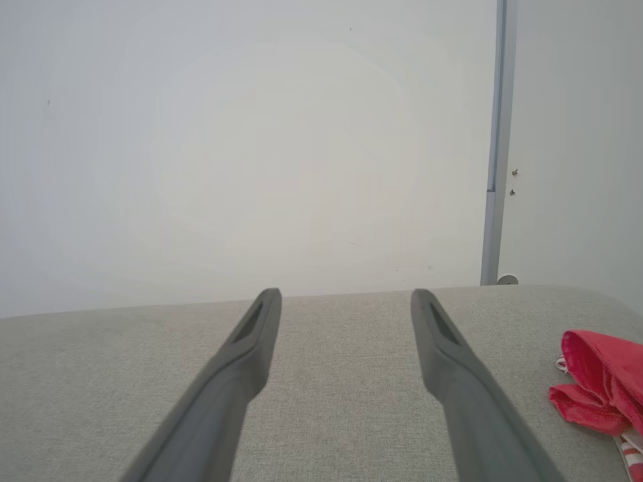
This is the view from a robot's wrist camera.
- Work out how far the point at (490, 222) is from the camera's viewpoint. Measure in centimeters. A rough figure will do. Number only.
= 60
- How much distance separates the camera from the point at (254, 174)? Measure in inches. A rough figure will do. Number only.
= 24
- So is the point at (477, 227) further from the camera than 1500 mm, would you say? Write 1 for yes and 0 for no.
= 0
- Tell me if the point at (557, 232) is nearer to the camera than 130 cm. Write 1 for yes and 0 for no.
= 1
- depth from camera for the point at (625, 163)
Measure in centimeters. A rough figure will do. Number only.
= 55
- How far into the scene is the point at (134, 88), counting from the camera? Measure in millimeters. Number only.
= 558
